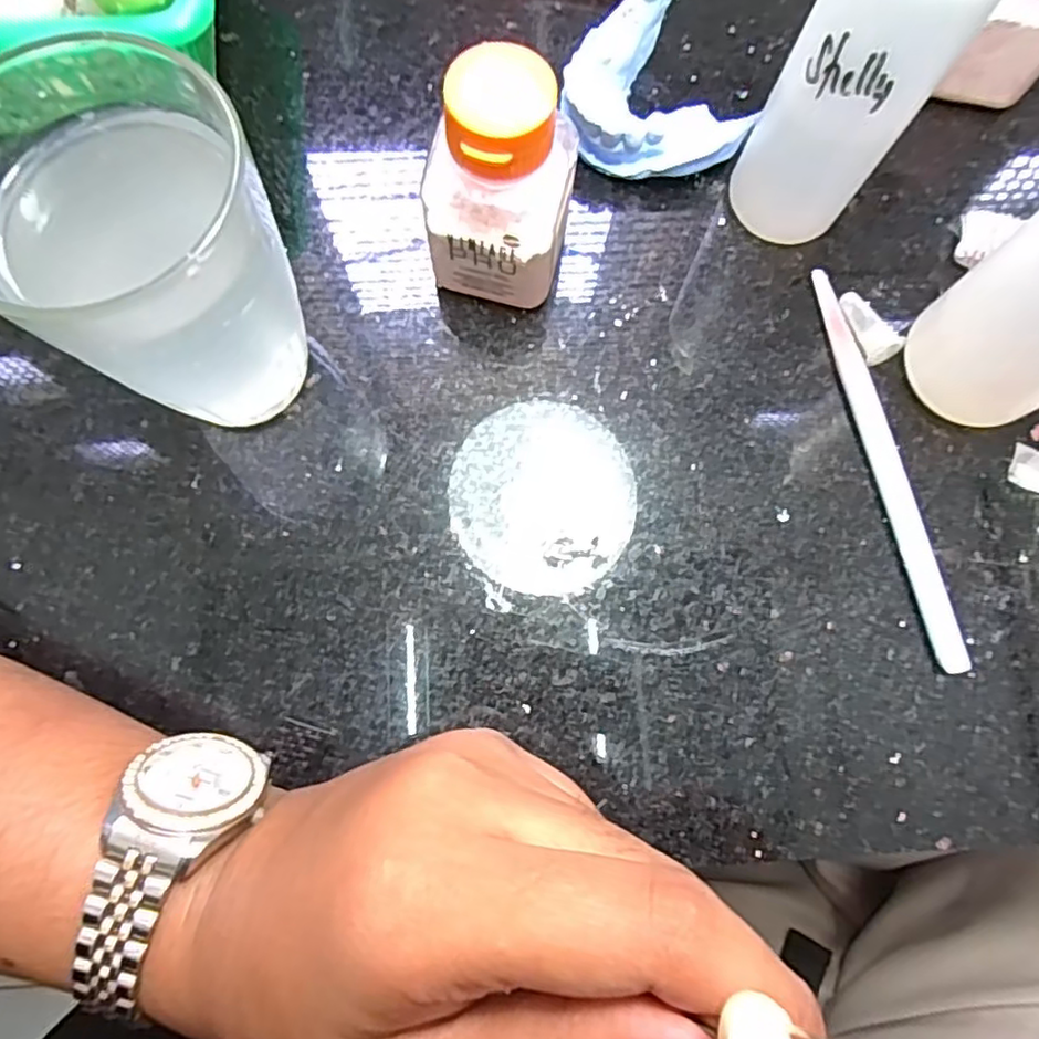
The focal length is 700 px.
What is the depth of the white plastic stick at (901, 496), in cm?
23.0
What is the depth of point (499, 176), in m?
0.192
